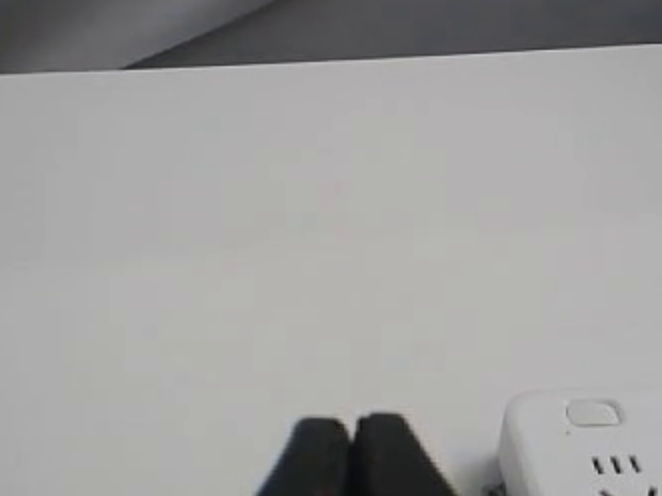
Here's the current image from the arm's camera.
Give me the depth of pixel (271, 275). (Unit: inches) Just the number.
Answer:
18.4
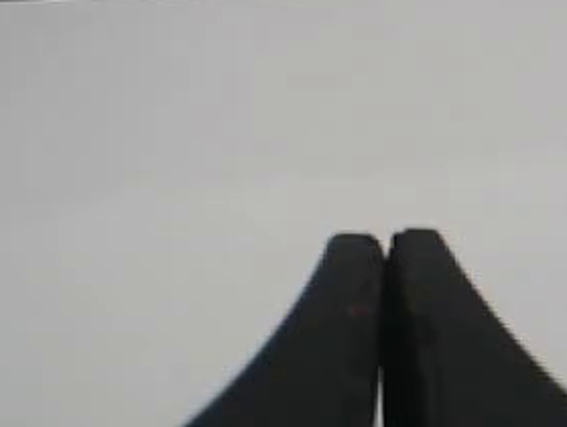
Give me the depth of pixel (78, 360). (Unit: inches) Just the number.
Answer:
15.9
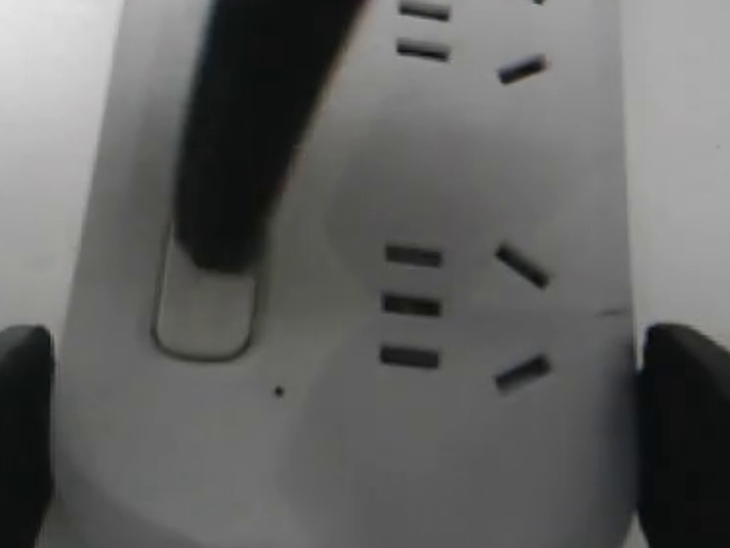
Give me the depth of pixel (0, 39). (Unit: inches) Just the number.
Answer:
5.5
